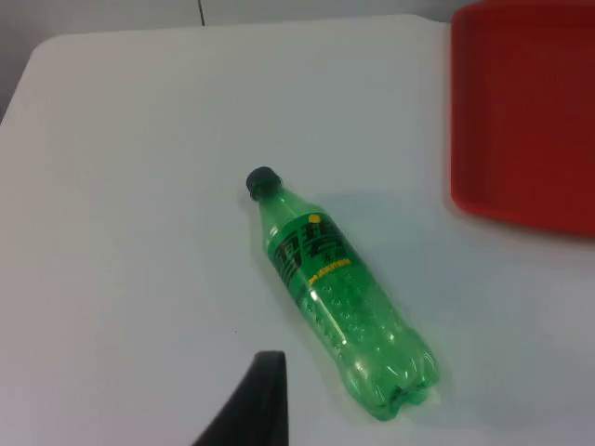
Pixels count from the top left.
Q1. If this photo were rotated a quarter turn anticlockwise, which part would the green bottle near [387, 366] end up in, top or bottom?
A1. top

Q2. If the green bottle near [387, 366] were pushed sideways toward the image's middle, would it go left or right?
A2. left

Q3. If every pixel's x were replaced by width minus x, which side would the red tray near [523, 53] land on, right or left?
A3. left

